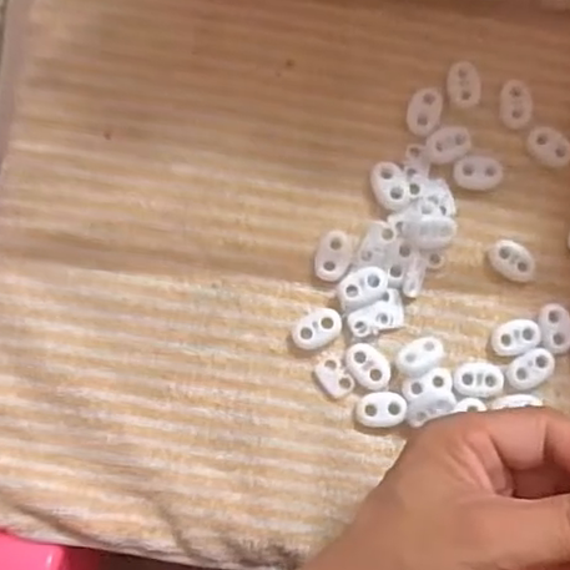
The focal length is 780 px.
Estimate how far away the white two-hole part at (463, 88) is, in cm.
35.5
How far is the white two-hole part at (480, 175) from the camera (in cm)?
35.2
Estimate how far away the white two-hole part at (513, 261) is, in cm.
35.1
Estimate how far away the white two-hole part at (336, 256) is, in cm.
34.5
